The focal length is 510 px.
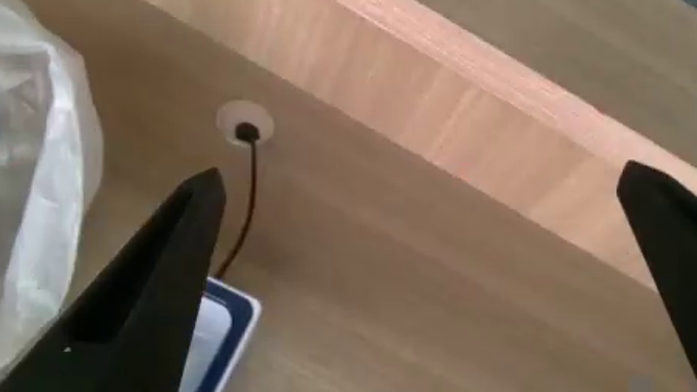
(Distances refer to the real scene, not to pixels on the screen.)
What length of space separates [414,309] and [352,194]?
0.133 meters

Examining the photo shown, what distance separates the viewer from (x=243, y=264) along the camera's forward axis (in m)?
0.456

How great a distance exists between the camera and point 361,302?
1.545 feet

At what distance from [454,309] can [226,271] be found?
22.3cm

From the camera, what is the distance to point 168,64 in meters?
0.540

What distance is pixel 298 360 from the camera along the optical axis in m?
0.426

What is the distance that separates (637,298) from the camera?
1.867 feet

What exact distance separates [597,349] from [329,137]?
1.218 feet

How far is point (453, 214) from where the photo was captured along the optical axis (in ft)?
1.812

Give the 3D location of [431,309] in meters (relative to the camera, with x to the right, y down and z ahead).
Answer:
(0.082, 0.111, 0.491)

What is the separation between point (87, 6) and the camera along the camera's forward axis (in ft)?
1.764

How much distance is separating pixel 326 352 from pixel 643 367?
0.361m

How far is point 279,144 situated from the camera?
1.742 feet

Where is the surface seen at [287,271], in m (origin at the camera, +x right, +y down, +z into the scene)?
(-0.055, 0.069, 0.463)

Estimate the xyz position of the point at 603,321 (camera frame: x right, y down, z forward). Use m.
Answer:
(0.286, 0.141, 0.546)

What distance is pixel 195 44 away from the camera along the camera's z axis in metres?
0.549

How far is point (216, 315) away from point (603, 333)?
1.351 ft

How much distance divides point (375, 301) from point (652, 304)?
0.347m
